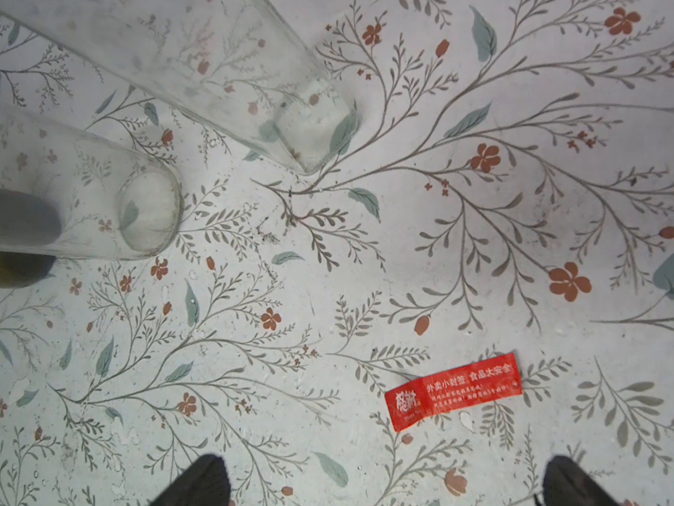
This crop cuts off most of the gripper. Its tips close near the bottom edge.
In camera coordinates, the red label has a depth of 20.9 cm.
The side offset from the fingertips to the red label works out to 5.2 cm to the right.
